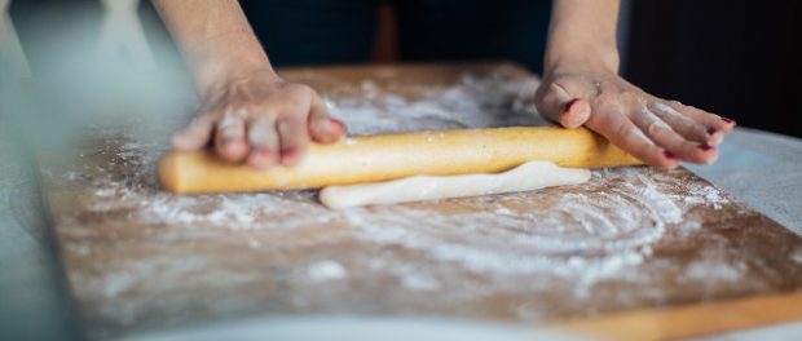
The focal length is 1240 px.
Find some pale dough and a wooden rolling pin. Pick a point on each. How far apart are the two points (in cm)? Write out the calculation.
Pale dough: at (454, 185), depth ≈ 101.0 cm
Wooden rolling pin: at (396, 158), depth ≈ 101.0 cm
Gap across the image ≈ 5.2 cm
Depth gap = 101.0 - 101.0 = 0.0 cm
Distance = √(gap across the image² + depth gap²) = √(5.2² + 0.0²) = 5.2 cm
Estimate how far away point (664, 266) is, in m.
0.91
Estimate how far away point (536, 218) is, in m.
0.98
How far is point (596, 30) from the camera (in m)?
1.25
